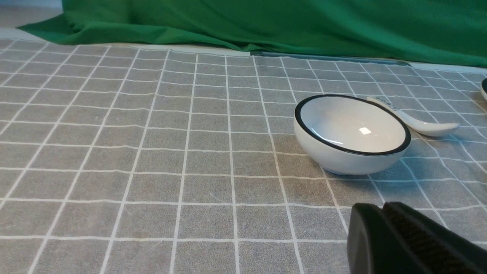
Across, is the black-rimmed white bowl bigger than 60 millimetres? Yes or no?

Yes

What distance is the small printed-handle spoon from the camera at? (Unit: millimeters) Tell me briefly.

The depth is 438 millimetres.

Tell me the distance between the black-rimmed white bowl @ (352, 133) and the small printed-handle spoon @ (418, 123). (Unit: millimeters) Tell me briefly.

Roughly 123 millimetres.

